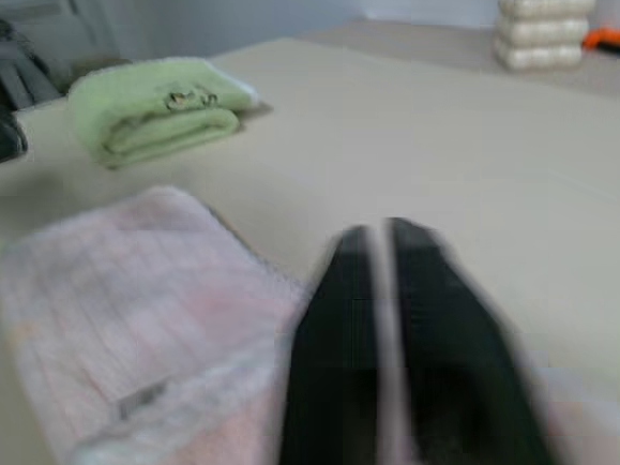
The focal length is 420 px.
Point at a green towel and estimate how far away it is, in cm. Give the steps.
Position in the image: (136, 111)
Endpoints: (75, 127), (246, 84)
Size in pixels = sqrt((246 - 75)**2 + (127 - 84)**2) = 176 px
Physical size ~ 15.6 cm
Depth = focal length * physical size / size in pixels = 420 * 15.6 / 176 = 37.2 cm
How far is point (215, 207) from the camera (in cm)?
30.2
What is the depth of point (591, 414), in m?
0.151
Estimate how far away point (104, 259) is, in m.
0.239
